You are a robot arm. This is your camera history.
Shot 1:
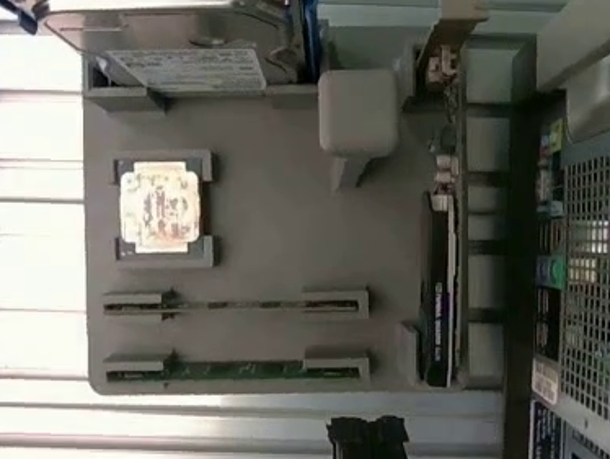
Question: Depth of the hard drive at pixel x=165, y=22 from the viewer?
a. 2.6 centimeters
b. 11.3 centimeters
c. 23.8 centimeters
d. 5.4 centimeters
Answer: c.

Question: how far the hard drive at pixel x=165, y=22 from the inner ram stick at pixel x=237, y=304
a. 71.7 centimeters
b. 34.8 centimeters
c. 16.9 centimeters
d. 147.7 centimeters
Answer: c.

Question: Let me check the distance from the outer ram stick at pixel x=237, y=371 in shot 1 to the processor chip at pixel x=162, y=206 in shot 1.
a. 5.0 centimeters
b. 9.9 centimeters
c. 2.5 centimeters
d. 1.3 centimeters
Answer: b.

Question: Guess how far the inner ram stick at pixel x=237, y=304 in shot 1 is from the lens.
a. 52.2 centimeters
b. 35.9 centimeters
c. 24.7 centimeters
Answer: b.

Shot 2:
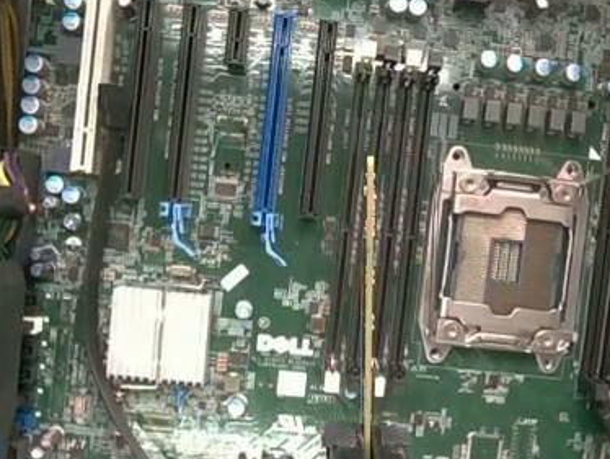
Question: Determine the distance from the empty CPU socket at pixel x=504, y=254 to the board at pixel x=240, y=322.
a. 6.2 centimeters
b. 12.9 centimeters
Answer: b.

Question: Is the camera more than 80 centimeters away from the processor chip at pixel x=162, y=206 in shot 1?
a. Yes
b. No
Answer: b.

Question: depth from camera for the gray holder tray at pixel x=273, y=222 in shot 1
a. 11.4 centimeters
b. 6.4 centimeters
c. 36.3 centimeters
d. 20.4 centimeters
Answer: c.

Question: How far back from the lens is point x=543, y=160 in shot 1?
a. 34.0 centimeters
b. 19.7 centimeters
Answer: a.

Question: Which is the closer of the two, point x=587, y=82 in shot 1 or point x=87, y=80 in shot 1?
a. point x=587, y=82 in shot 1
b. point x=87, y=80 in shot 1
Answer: a.

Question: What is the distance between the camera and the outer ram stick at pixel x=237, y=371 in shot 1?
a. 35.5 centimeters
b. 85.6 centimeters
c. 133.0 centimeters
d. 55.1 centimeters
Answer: a.

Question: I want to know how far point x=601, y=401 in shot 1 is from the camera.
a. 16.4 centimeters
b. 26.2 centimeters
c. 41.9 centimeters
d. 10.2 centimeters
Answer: b.

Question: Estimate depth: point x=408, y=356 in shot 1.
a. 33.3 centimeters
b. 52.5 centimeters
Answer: a.

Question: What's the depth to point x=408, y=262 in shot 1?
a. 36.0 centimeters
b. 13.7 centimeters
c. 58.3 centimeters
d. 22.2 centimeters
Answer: a.

